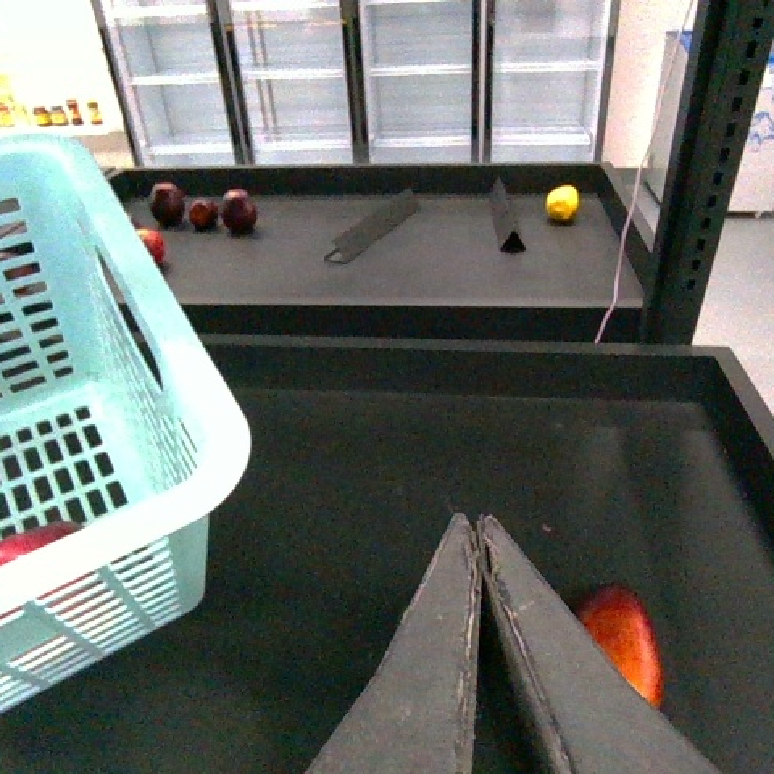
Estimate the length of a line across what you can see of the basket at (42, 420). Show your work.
True span ≈ 30.0 cm
Edge pixels: (77, 144), (77, 671)
Span in the image = 671 − 144 = 527 px
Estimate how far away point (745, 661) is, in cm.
50.5
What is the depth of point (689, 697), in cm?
47.9
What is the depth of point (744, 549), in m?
0.603
